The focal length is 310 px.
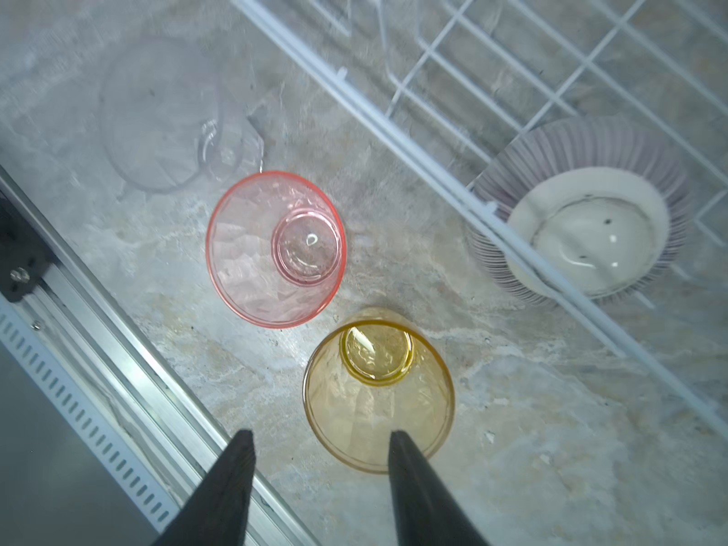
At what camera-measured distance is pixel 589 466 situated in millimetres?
264

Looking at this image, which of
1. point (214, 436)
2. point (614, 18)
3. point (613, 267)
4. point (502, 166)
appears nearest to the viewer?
point (613, 267)

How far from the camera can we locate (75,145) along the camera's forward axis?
258 mm

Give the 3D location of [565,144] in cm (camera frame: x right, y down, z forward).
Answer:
(10.6, -6.5, 18.2)

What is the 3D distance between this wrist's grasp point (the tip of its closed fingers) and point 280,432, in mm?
212

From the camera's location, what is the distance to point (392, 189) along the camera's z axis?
9.86 inches

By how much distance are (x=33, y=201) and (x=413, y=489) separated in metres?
0.414

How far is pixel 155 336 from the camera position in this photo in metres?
0.272

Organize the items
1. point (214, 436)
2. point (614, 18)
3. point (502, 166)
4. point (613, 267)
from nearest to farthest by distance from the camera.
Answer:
point (613, 267) < point (502, 166) < point (614, 18) < point (214, 436)

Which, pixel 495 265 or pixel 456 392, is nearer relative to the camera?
pixel 495 265

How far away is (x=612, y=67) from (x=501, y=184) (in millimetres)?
127

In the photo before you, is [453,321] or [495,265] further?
[453,321]

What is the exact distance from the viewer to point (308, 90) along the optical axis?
9.67 inches

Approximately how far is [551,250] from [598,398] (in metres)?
0.151

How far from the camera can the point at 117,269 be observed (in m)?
0.268

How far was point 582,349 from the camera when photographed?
0.256 metres

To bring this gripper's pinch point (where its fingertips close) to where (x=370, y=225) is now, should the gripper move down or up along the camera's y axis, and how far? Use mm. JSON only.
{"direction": "up", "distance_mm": 87}

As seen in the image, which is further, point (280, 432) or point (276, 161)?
point (280, 432)

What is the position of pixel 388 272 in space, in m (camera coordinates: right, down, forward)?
(0.017, 0.000, 0.257)

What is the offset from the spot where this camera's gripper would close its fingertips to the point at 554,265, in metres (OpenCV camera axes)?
(0.114, -0.054, 0.085)

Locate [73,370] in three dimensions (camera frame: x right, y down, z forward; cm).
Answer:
(-30.3, 9.6, 27.9)

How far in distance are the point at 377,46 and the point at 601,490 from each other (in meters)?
0.365

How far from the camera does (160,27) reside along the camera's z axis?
0.805 feet

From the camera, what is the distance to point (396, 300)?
0.259 meters

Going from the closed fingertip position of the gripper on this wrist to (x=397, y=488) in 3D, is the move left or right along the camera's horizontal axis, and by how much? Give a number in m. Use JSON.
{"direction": "right", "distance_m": 0.024}

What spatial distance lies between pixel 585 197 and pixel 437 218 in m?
0.097

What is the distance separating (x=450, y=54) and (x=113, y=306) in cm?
36.3
